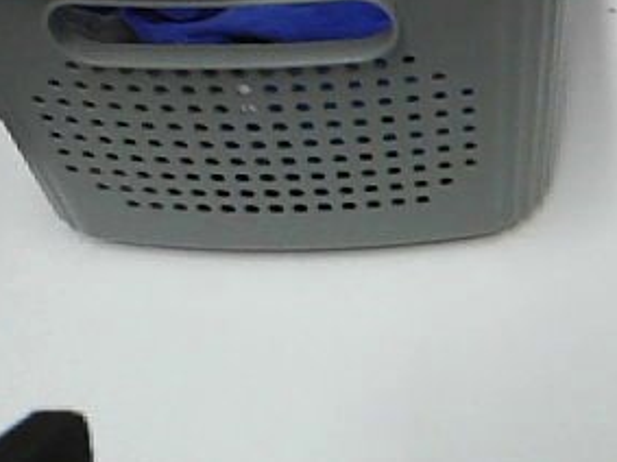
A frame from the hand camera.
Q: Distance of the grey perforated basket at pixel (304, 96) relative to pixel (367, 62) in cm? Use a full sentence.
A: The actual distance between pixel (367, 62) and the grey perforated basket at pixel (304, 96) is close to 3.1 cm.
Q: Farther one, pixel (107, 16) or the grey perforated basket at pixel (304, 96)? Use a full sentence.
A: Of pixel (107, 16) and the grey perforated basket at pixel (304, 96), the more remote from the camera is pixel (107, 16).
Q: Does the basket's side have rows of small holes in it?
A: Yes, there are rows of small holes in its side.
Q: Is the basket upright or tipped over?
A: Upright
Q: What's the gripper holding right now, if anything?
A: Nothing visible
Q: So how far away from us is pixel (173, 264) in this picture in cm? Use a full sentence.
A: The distance between the camera and pixel (173, 264) comes out to 49.3 cm.
